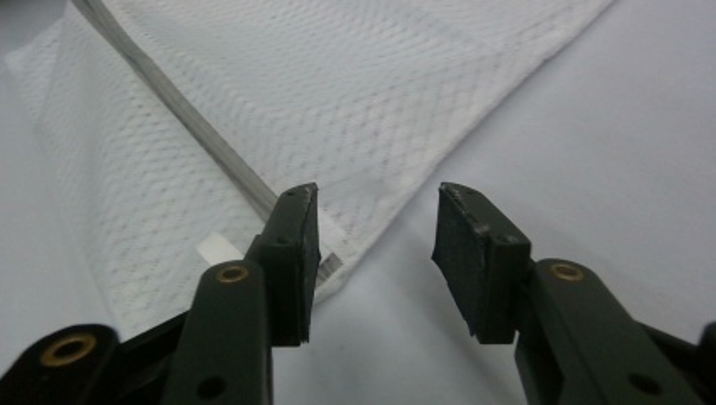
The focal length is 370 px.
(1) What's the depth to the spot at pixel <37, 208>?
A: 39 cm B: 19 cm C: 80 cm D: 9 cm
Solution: B: 19 cm
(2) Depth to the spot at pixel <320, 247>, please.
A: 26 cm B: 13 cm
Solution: B: 13 cm
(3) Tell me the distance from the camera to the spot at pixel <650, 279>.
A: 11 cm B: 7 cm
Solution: A: 11 cm
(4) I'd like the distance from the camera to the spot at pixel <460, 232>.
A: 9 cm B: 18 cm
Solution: A: 9 cm
